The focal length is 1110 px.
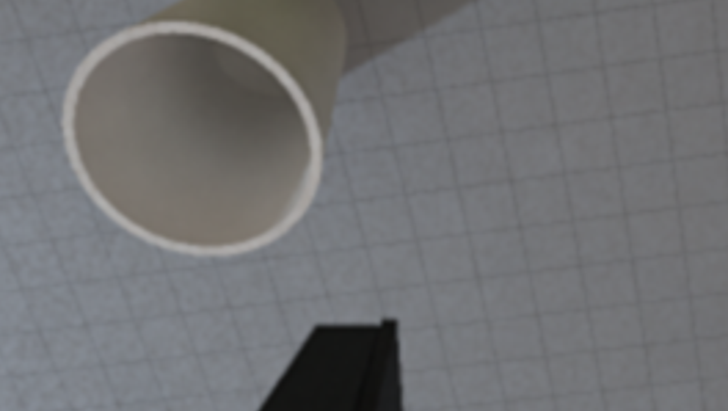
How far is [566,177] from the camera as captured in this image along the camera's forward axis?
0.410 metres

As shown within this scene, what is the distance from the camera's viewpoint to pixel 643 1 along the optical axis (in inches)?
14.63

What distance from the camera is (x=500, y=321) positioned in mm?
446

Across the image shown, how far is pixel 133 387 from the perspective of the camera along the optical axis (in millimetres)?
493
